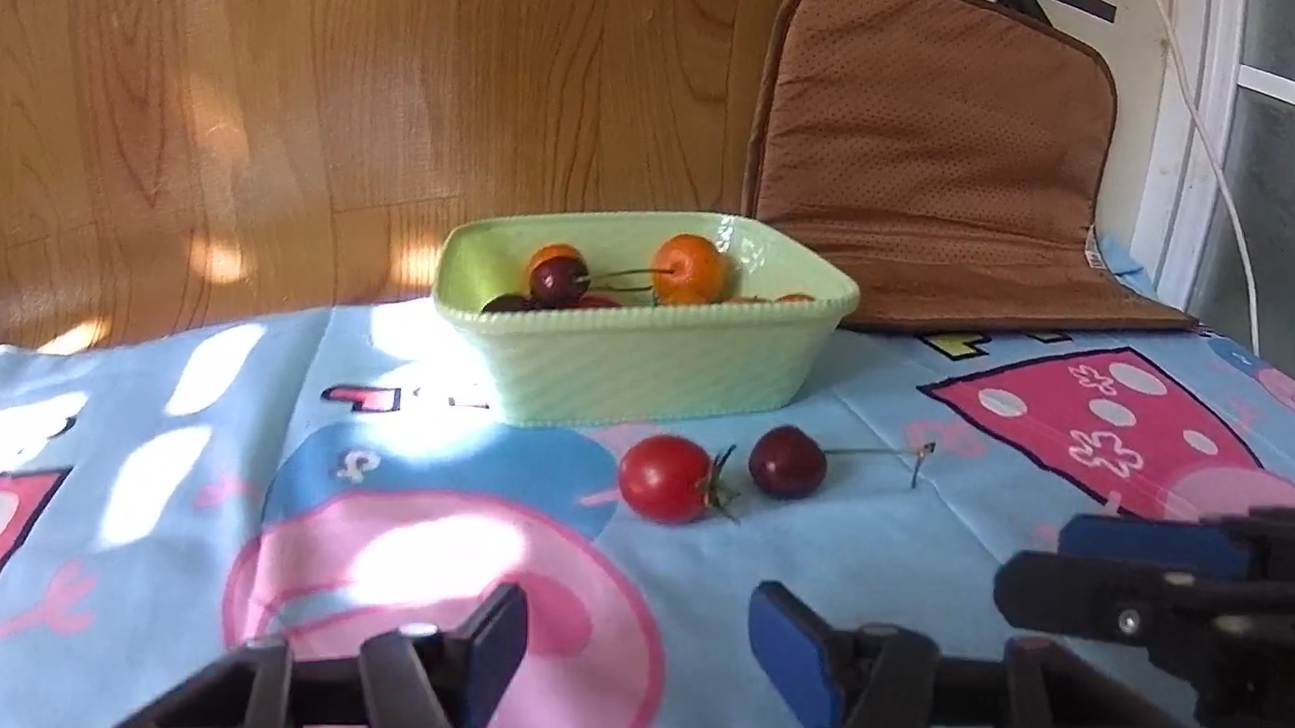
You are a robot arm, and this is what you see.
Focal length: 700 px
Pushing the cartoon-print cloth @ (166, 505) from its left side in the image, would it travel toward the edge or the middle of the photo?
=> the middle
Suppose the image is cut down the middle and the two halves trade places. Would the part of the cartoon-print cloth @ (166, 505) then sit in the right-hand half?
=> yes
